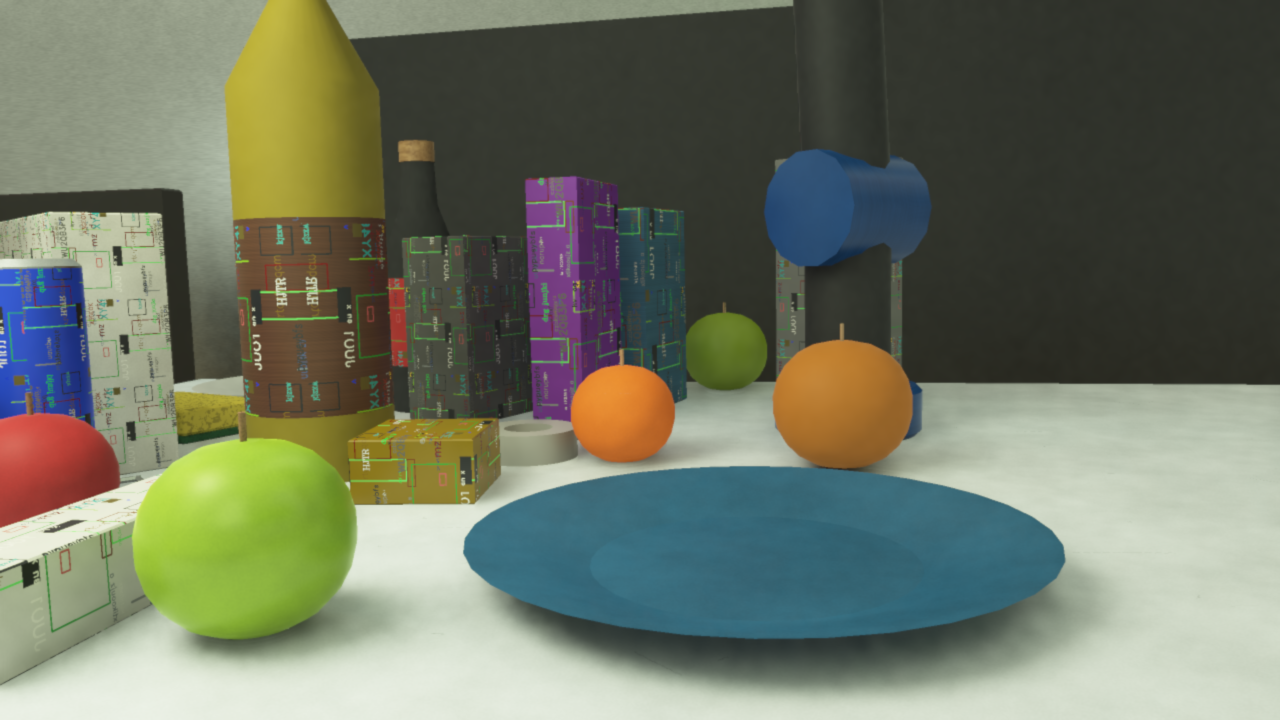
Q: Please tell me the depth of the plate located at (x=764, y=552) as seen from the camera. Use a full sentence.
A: The estimated depth of the plate located at (x=764, y=552) from the camera is 406 mm.
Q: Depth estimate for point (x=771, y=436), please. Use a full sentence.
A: The estimated depth of point (x=771, y=436) from the camera is 688 mm.
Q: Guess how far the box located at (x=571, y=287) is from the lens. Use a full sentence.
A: Along the camera's viewing axis, the box located at (x=571, y=287) is 680 mm out.
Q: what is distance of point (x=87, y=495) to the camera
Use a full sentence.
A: In this image, the depth of point (x=87, y=495) is roughly 433 mm.
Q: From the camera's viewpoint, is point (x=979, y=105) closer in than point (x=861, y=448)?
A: no
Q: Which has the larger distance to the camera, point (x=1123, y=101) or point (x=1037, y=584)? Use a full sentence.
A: Looking at point (x=1123, y=101) and point (x=1037, y=584), the one further back is point (x=1123, y=101).
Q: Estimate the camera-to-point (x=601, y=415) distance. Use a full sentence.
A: The estimated depth of point (x=601, y=415) from the camera is 583 mm.
